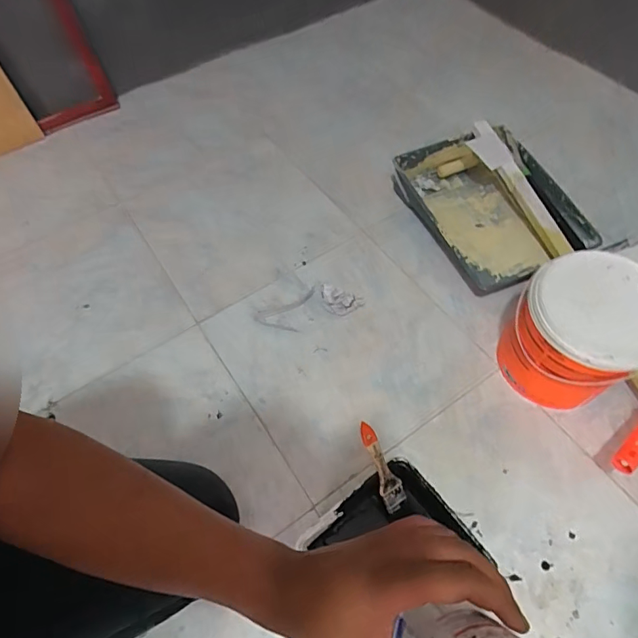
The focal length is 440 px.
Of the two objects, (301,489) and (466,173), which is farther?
(466,173)

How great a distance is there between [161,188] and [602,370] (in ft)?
3.038

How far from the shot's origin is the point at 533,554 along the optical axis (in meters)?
0.617

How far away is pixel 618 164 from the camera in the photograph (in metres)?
0.971

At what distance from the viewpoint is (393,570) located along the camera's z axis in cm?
30.0

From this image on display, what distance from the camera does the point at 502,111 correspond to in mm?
1237

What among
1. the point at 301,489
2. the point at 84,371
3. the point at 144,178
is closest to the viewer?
the point at 301,489

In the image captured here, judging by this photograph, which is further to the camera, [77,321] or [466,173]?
[466,173]

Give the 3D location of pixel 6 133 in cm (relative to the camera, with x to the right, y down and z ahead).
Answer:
(-75.0, -44.5, 106.6)

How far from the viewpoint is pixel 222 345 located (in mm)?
794

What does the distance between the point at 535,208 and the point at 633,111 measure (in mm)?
465

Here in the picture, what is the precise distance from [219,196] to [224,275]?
216mm

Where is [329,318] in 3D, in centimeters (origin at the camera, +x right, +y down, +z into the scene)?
(2.0, -0.2, 81.0)

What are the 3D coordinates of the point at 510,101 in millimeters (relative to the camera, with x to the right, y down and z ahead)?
(529, -601, 1229)

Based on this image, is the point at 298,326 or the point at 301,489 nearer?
the point at 301,489

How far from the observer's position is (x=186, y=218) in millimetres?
957

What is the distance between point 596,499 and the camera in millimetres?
646

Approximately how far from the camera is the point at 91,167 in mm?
1028

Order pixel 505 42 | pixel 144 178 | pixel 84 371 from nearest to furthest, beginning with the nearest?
pixel 84 371 < pixel 144 178 < pixel 505 42

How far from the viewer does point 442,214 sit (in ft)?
3.002

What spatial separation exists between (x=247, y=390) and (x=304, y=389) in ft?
0.312

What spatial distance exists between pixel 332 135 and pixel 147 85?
1.694ft

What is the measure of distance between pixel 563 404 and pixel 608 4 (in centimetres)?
107.4
